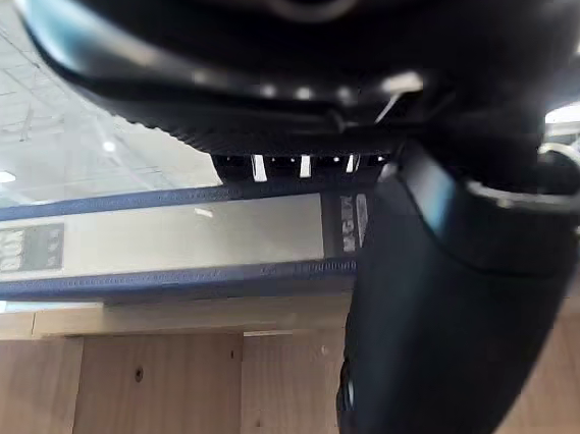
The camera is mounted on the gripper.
Estimate the camera's range to the spot at x=250, y=429. Measure in centimetres. Just the number. 38.3
Give me the range from the camera to the spot at x=479, y=331. Measure in centimetres. Just the number. 4.7
Range to the spot at x=116, y=207? Measure in centimetres. Just the number. 11.3
